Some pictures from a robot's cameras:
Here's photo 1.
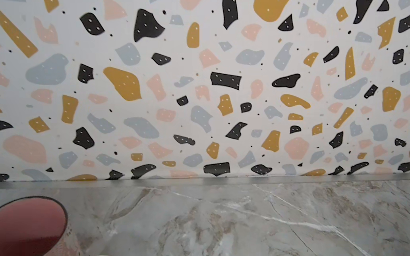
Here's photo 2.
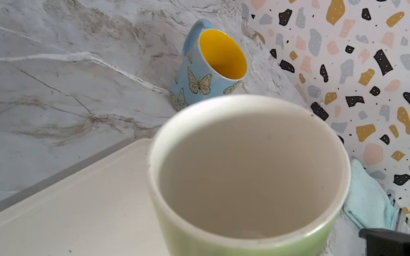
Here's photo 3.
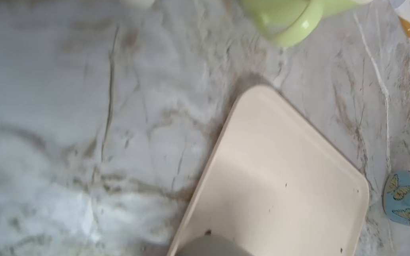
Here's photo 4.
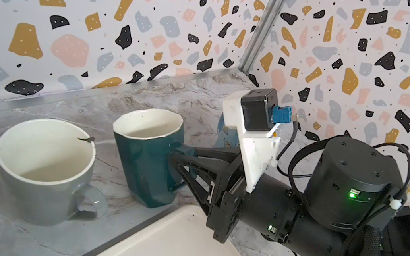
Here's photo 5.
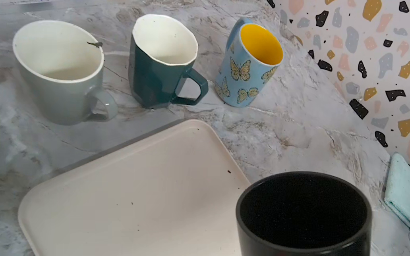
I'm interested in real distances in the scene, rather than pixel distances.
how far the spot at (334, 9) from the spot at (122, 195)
0.663 m
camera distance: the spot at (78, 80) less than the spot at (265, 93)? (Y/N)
Y
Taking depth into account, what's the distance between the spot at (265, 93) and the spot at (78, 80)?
0.359 m
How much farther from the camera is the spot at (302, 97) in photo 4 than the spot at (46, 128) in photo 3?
0.568 m
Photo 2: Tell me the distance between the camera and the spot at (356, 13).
0.585 m
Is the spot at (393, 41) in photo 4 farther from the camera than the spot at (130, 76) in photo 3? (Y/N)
Y
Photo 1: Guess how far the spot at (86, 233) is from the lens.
0.443 m
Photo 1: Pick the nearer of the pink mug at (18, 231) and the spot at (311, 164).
the pink mug at (18, 231)
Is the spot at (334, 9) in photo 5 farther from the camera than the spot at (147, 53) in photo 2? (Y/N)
Y
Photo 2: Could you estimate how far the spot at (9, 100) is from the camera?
0.352 m
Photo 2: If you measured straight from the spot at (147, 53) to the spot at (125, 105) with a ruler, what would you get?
0.111 m
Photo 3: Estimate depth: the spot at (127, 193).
0.207 m
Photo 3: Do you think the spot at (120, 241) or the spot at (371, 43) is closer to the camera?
the spot at (120, 241)
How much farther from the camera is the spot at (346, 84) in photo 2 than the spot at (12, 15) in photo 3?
0.472 m
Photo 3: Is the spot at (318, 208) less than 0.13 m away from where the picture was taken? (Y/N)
N
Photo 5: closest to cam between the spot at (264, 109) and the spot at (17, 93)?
the spot at (17, 93)
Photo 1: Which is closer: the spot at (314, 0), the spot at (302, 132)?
the spot at (314, 0)
